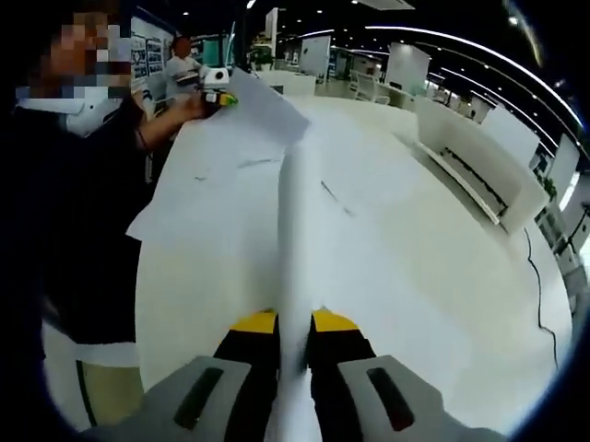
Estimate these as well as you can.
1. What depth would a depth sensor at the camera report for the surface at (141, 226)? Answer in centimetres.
19.4 centimetres.
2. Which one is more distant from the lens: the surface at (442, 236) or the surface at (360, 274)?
The surface at (442, 236).
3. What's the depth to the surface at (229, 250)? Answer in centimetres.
18.4 centimetres.
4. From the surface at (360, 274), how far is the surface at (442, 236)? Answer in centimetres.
15.3 centimetres.
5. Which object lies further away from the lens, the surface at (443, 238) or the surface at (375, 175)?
The surface at (375, 175).
